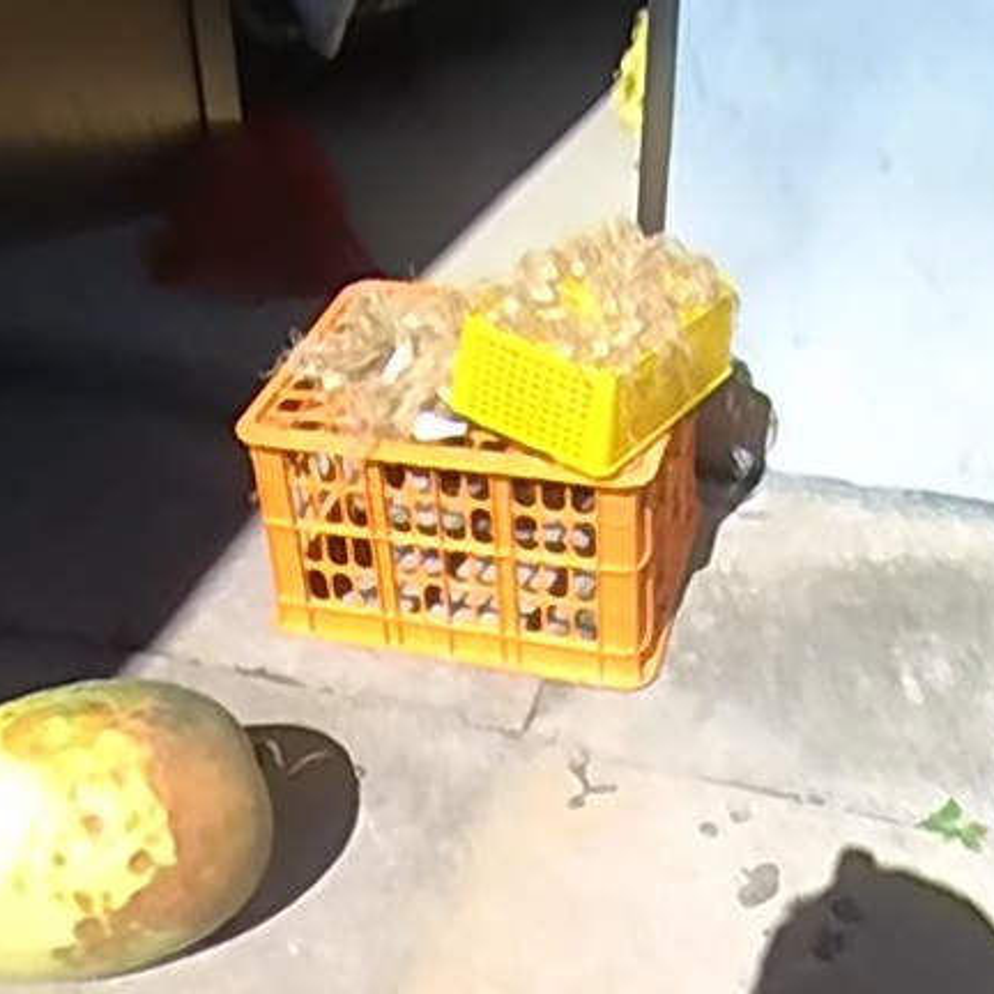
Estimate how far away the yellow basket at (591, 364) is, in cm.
145.6
